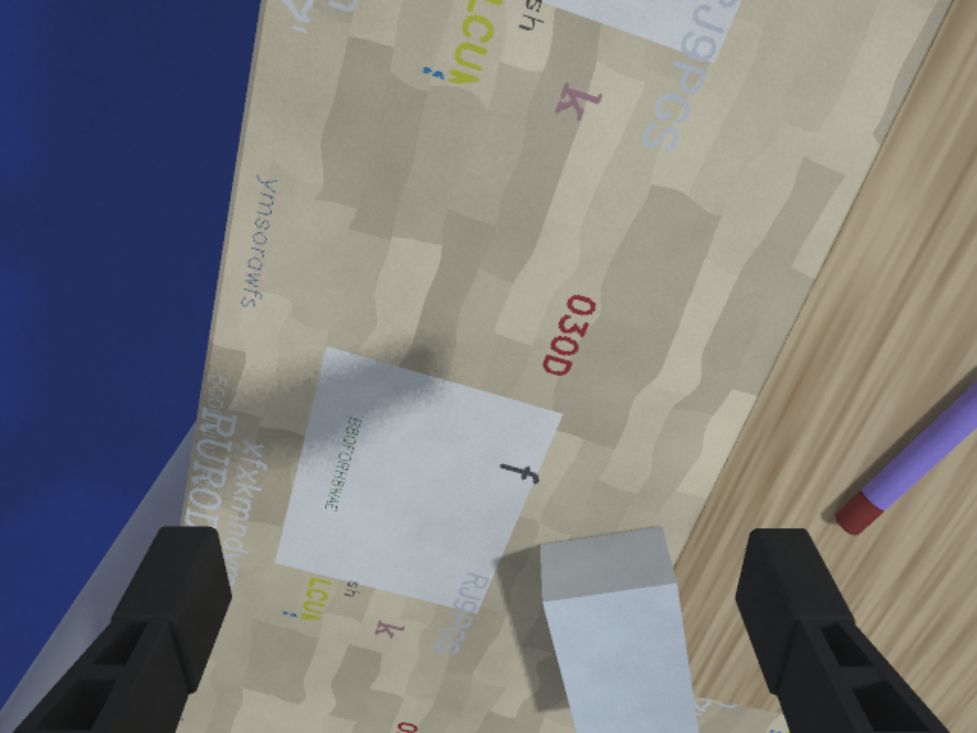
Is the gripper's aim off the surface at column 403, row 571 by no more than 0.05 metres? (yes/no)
no

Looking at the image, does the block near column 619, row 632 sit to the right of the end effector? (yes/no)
yes

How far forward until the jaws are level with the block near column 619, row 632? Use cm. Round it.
Close to 8 centimetres.

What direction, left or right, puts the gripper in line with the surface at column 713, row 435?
Looks like right.

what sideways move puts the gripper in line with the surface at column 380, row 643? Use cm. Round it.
4 centimetres left or so.

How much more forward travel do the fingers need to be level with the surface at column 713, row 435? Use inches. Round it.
4 inches.

